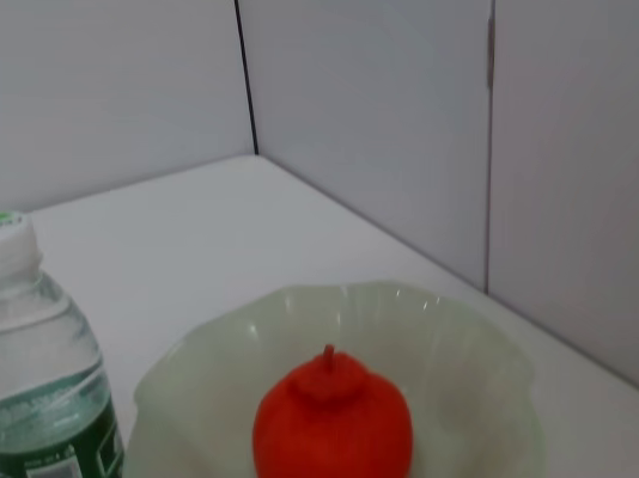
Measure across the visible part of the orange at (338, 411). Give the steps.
True size ≈ 8.0 cm
Edge pixels: (256, 411), (408, 411)
Size in the image = 408 − 256 = 152 px
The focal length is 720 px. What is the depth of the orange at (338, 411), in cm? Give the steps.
Distance = focal length × true size ÷ size in the image = 720 × 8.0 ÷ 152 = 37.9 cm
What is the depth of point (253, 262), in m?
0.620
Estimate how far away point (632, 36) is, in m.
0.390
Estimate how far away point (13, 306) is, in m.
0.310
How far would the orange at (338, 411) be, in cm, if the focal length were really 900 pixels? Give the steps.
Distance = focal length × true size ÷ size in the image = 900 × 8.0 ÷ 152 = 47.4 cm
